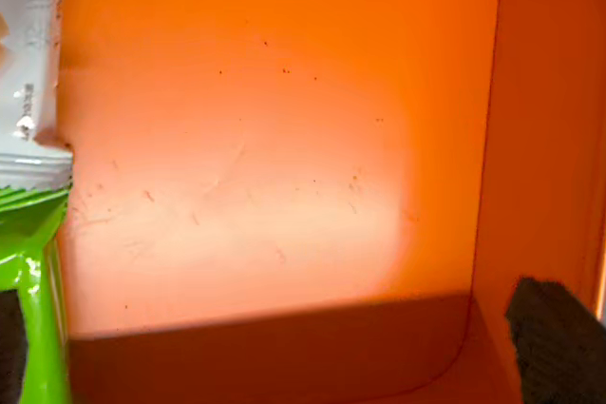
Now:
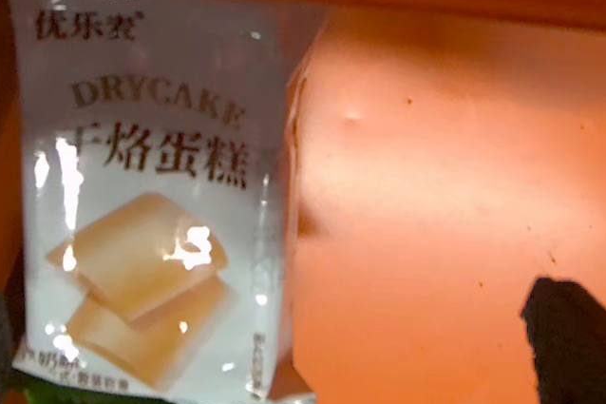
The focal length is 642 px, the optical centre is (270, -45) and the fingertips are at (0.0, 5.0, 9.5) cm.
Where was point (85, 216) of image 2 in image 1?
out of view
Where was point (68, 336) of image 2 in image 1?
out of view
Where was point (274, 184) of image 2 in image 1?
out of view
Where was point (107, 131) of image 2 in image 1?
out of view
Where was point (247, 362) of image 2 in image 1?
[19, 109]
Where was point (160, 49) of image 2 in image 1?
out of view
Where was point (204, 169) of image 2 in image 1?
out of view
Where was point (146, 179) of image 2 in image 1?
out of view
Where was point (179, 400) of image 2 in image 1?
out of view
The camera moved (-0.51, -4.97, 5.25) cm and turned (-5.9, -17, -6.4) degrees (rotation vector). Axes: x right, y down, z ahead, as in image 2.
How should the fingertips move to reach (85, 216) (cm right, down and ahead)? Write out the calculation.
Same point in image 1: out of view, so can't triangulate
Depth ≈ 10.0 cm
Right of the camera ≈ -2.9 cm
Down from the camera ≈ 3.8 cm
From the fingertips = (right, down, depth) - fingertips = (-2.9, 3.8, 10.0) - (0.0, 5.0, 9.5) = (-2.9, -1.2, 0.5) cm
Between the fingers? maybe
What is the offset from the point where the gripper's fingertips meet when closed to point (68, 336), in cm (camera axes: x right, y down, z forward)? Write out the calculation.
Same point in image 1: out of view, so can't triangulate
Depth ≈ 10.6 cm
Right of the camera ≈ -3.3 cm
Down from the camera ≈ 5.9 cm
From the fingertips = (right, down, depth) - fingertips = (-3.3, 5.9, 10.6) - (0.0, 5.0, 9.5) = (-3.3, 0.9, 1.1) cm
Between the fingers? maybe
